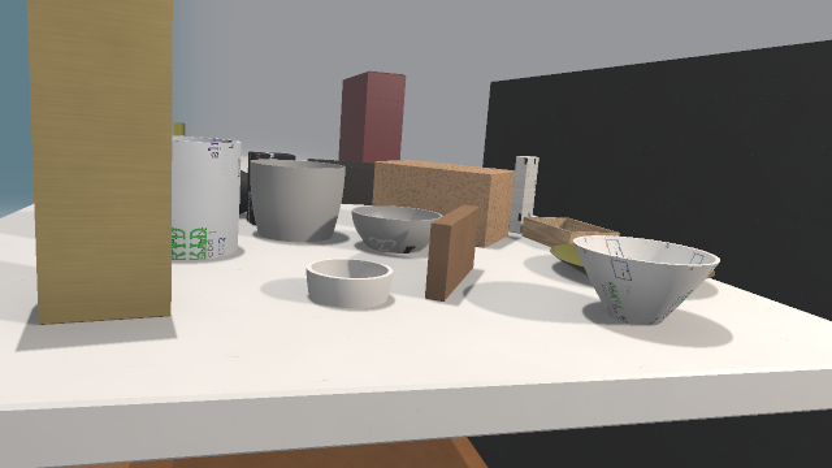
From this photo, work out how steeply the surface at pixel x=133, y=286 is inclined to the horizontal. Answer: 90°
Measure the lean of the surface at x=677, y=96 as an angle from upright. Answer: 0°
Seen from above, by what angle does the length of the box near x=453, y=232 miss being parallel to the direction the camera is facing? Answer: 15°
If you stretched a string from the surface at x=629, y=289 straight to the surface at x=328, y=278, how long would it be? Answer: 199 mm
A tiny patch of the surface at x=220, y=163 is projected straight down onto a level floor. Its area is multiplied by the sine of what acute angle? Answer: 0°
